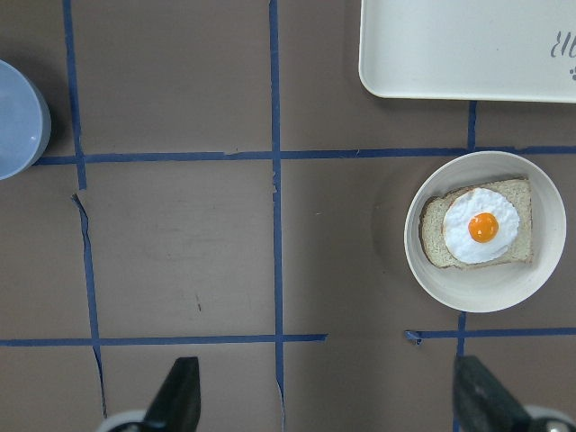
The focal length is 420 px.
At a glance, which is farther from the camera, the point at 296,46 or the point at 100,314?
the point at 100,314

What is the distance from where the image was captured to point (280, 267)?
53.5cm

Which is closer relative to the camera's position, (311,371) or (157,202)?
(157,202)

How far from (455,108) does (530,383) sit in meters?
0.383

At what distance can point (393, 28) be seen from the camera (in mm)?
492

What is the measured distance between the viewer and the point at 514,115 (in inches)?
20.10

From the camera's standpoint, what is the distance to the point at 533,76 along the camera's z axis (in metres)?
0.502

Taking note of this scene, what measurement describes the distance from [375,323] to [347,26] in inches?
14.61

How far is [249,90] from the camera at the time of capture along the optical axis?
50.2cm

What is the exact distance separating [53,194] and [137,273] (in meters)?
0.140

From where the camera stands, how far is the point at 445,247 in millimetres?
512

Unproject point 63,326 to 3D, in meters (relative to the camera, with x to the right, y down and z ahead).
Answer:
(-0.295, 0.141, 0.542)

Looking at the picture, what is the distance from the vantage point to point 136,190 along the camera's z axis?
517 millimetres

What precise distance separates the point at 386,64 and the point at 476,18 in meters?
0.118

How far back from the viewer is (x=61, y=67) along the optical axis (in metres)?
0.495

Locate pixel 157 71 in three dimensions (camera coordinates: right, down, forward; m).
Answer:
(-0.159, -0.174, 0.497)

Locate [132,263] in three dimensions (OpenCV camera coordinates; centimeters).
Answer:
(-20.0, 5.8, 53.1)

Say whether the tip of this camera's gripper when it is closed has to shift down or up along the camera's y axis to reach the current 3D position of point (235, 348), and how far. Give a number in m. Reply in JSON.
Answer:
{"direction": "down", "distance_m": 0.115}

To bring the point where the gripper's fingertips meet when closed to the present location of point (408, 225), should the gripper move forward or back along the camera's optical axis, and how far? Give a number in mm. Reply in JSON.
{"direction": "forward", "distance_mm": 339}

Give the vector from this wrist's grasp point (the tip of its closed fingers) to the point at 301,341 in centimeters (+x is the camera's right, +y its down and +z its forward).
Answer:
(0.2, 10.6, 38.9)

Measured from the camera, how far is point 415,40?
49.4 cm

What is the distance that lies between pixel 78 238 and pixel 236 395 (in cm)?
28.9

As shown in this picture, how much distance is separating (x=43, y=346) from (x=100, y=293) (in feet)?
0.349

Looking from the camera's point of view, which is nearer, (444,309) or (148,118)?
(148,118)

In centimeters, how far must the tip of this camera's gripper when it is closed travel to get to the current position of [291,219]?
37.0
